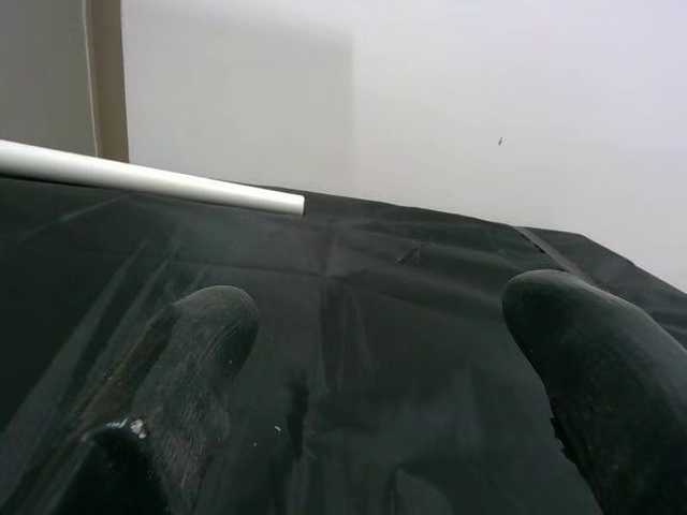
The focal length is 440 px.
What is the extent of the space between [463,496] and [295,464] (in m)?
0.070

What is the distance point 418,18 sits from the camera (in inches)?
22.19

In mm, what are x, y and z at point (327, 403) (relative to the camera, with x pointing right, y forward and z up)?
(-8, 217, -76)

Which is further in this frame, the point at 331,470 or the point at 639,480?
the point at 331,470

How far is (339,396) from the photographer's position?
0.224 metres

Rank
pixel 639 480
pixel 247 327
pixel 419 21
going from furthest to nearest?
pixel 419 21 > pixel 247 327 > pixel 639 480

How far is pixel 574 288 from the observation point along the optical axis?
0.084m

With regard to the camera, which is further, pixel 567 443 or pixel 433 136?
pixel 433 136

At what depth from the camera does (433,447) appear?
20.1 centimetres

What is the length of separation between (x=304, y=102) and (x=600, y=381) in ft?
1.904

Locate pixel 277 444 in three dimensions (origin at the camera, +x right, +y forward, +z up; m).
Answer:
(-0.029, 0.187, -0.083)

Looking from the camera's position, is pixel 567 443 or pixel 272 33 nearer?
pixel 567 443

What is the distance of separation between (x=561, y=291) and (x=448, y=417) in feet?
0.521

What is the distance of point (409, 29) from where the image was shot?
0.565 meters

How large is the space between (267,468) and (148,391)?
0.131 m

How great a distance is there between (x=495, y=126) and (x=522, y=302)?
0.569 metres

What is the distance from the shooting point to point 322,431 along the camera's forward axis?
20.0 cm

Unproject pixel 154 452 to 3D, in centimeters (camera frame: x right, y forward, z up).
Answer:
(-2.6, 5.9, -2.7)

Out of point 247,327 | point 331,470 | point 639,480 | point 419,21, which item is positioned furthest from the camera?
point 419,21

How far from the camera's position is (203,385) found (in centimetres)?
6.9

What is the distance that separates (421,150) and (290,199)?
22.2cm

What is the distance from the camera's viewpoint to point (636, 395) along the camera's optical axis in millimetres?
62

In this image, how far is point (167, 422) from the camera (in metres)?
0.061
